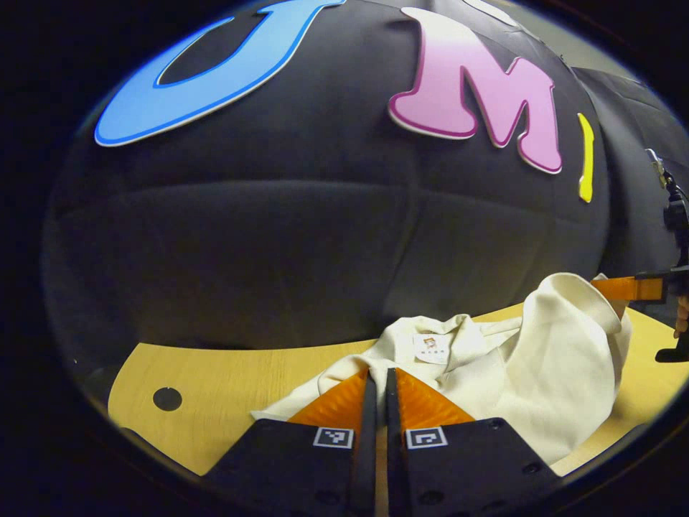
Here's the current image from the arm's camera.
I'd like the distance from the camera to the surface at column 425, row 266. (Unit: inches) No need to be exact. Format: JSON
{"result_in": 10}
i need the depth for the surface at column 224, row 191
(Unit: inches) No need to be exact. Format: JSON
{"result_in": 7}
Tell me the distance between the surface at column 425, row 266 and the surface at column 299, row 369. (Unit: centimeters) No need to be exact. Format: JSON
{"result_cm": 22}
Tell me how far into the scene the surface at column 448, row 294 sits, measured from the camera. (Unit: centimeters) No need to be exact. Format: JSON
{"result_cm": 29}
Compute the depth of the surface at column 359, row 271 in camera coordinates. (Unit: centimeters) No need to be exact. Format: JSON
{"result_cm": 25}
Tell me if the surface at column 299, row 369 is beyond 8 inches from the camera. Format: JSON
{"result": true}
